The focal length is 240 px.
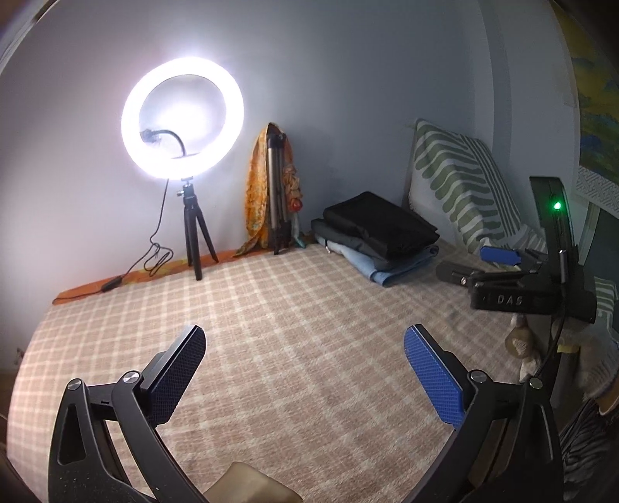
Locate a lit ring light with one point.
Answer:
[182,120]

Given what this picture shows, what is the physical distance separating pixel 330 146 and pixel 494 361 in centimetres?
61.7

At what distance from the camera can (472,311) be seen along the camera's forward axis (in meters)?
0.364

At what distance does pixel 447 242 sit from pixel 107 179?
925mm

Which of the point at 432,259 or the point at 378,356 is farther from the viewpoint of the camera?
the point at 432,259

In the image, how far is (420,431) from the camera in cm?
18.7

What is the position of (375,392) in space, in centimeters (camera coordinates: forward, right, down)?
(24.5, 8.4, 16.2)

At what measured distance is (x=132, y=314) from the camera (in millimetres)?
352

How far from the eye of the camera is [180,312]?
0.371 metres

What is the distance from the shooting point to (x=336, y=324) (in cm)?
35.8

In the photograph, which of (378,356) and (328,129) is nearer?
(378,356)

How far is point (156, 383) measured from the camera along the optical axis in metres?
0.061

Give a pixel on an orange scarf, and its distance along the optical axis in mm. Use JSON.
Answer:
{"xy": [258, 189], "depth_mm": 530}

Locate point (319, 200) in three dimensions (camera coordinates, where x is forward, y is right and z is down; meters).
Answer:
(0.656, 0.039, -0.160)

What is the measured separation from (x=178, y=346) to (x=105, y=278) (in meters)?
0.583

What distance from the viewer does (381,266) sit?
1.483 ft

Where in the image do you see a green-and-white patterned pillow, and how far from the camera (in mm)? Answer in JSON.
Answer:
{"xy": [460, 173], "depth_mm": 614}

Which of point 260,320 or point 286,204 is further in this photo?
point 286,204

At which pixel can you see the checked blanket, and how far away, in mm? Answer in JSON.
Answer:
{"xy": [289, 310], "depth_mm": 390}

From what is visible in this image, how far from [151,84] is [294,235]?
1.589 feet

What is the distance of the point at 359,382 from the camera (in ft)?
0.853
